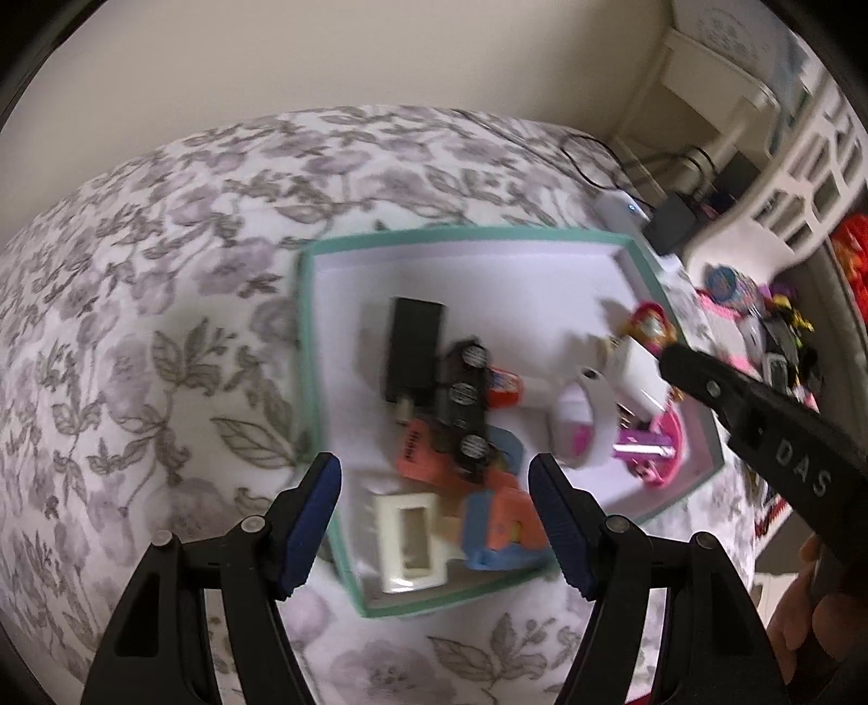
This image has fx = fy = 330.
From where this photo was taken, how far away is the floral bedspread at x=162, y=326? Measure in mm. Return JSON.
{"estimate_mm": 195}
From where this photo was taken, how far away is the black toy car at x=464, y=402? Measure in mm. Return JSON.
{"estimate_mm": 154}
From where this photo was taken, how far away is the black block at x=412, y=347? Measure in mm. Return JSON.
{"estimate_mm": 173}
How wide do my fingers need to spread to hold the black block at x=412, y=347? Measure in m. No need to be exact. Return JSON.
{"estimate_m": 0.03}
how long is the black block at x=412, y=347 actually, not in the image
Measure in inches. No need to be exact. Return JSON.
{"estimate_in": 2}
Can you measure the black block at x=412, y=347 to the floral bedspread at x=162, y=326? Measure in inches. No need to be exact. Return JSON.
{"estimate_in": 8}
